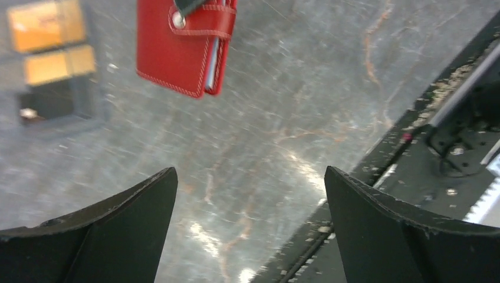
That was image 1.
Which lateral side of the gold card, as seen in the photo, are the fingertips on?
right

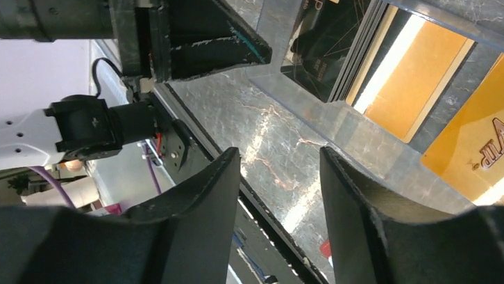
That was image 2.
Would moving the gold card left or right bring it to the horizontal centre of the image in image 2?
left

